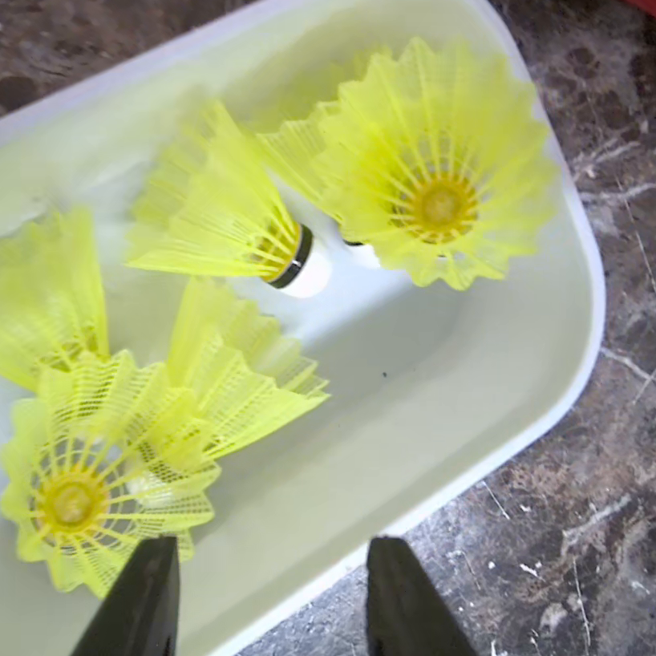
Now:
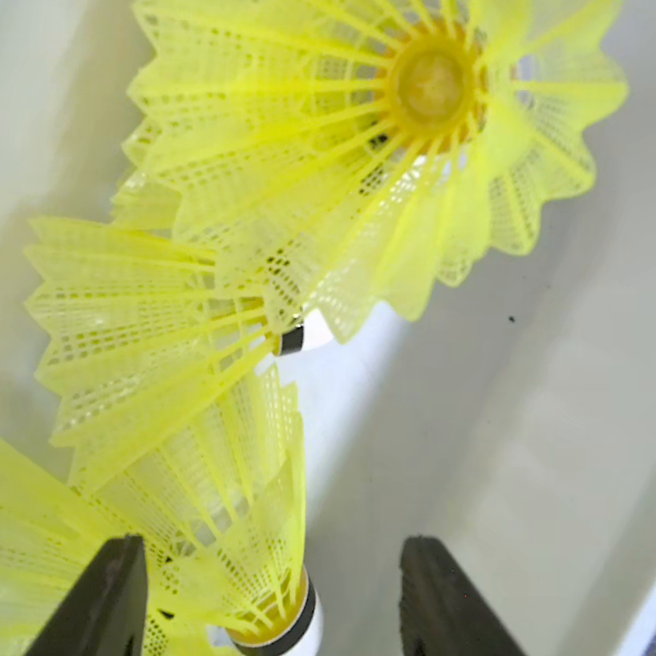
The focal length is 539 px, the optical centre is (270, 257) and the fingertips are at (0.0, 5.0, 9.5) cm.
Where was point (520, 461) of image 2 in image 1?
[345, 454]
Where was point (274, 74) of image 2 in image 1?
[387, 137]
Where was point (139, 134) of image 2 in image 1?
[327, 106]
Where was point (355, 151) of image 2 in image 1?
[391, 204]
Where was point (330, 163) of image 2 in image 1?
[379, 199]
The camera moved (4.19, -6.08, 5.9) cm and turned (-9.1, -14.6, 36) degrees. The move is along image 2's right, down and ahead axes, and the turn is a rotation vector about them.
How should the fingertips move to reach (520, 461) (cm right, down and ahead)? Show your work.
In image 1: (345, 454)
Lens distortion: small
Corrected for the turn = (345, 454) rotated by (9.1, 14.6, -36) degrees = (564, 252)
Shift in y = 252 - 461 = -209 px
Pixels from centre = 252 - 257 = -5 px
Depth = (focal length * move down - pixels from centre * move ahead) / shift = (539 * (-6.08) - (-5) * 5.9) / (-209) = (-3277.12 - (-29.5)) / (-209) = -3247.62 / (-209) = 15.5 cm
Right of the camera ~ 7.2 cm
Down from the camera ~ 5.5 cm
Offset = (right, down, depth) - fingertips = (7.2, 5.5, 15.5) - (0.0, 5.0, 9.5) = (7.2, 0.5, 6.0) cm
Would the fingertips close on that exact spot? no
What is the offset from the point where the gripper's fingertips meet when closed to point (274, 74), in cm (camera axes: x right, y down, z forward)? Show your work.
In image 1: (387, 137)
Lens distortion: small
Corrected for the turn = (387, 137) rotated by (9.1, 14.6, -36) degrees = (406, -63)
Shift in y = -63 - 74 = -137 px
Pixels from centre = -63 - 257 = -320 px
Depth = (focal length * move down - pixels from centre * move ahead) / shift = (539 * (-6.08) - (-320) * 5.9) / (-137) = (-3277.12 - (-1888)) / (-137) = -1389.12 / (-137) = 10.1 cm
Right of the camera ~ 0.1 cm
Down from the camera ~ -3.2 cm
Offset = (right, down, depth) - fingertips = (0.1, -3.2, 10.1) - (0.0, 5.0, 9.5) = (0.1, -8.2, 0.6) cm
Would the fingertips close on that exact spot? no
